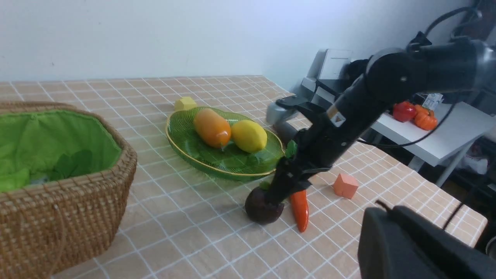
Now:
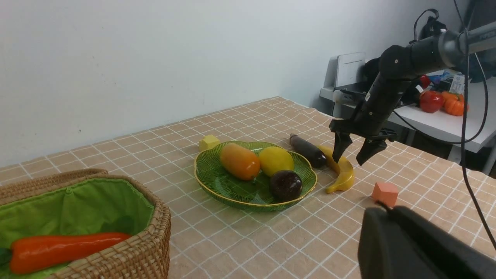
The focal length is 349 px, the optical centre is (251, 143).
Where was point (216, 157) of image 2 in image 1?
[190, 120]
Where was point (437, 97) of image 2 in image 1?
[410, 108]
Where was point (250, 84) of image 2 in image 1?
[237, 57]
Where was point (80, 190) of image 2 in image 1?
[46, 119]
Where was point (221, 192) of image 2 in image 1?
[189, 154]
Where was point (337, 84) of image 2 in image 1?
[320, 76]
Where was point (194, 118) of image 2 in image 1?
[174, 78]
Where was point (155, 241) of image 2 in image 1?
[118, 182]
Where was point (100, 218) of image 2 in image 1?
[61, 152]
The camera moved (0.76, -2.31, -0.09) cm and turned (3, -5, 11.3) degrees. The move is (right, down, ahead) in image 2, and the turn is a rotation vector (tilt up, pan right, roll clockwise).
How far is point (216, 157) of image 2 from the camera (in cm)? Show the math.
In image 1: (190, 120)
Lens distortion: small
Corrected for the turn = (190, 120) rotated by (-3, 5, -11.3) degrees = (219, 148)
Disparity in y = 148 - 157 = -9 px, too small to triangulate
Estimated depth ~ 75.4 cm
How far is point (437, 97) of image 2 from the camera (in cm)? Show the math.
In image 1: (410, 108)
Lens distortion: small
Corrected for the turn = (410, 108) rotated by (-3, 5, -11.3) degrees = (438, 90)
Disparity in y = 90 - 97 = -7 px, too small to triangulate
Estimated depth ~ 131.9 cm
